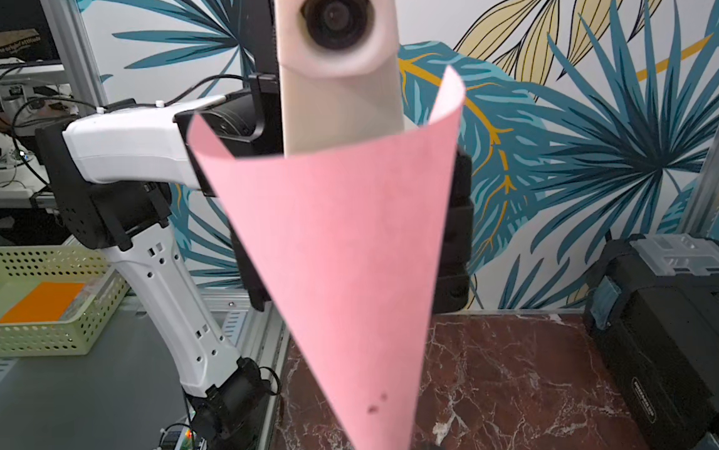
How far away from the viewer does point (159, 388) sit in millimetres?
693

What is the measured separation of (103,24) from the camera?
632 millimetres

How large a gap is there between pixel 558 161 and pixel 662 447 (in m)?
0.41

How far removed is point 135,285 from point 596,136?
694mm

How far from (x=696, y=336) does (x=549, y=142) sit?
327 mm

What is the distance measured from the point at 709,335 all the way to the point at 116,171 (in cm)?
68.4

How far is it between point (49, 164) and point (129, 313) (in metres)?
0.51

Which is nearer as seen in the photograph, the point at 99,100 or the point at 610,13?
the point at 610,13

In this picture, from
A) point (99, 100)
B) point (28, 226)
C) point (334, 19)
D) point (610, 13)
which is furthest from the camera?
point (28, 226)

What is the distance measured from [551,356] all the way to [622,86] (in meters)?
0.42

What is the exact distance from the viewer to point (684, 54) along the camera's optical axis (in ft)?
2.01

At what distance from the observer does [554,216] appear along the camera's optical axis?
76.4cm

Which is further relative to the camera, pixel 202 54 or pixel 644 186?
pixel 644 186

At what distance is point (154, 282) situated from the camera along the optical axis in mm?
455

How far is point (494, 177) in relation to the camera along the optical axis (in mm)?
728

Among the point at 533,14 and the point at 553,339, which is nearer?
the point at 533,14

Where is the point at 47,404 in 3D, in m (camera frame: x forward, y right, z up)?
(0.675, -0.494, -0.264)

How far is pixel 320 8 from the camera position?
11.8 cm

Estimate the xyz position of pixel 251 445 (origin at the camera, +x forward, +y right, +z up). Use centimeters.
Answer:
(59.4, -15.1, -28.8)

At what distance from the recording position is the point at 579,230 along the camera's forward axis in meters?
0.78

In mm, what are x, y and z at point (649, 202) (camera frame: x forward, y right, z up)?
(742, 515, 38)

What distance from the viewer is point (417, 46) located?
621 millimetres

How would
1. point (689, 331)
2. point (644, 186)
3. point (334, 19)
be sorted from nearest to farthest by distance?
point (334, 19), point (689, 331), point (644, 186)
